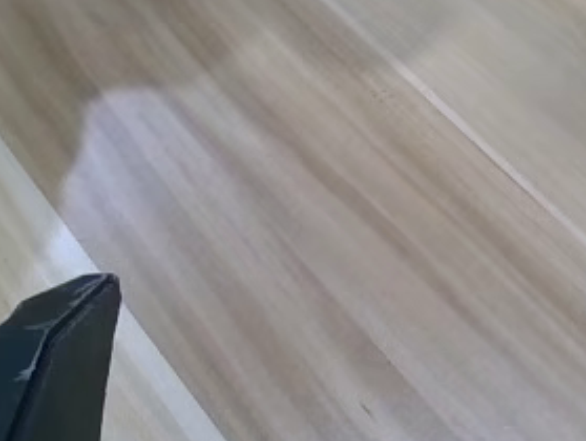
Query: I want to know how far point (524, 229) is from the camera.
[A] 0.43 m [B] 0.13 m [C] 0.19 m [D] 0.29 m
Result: D
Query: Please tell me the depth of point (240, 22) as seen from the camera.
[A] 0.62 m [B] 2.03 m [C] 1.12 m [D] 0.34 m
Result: D
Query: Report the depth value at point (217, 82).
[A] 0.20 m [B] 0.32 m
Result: B
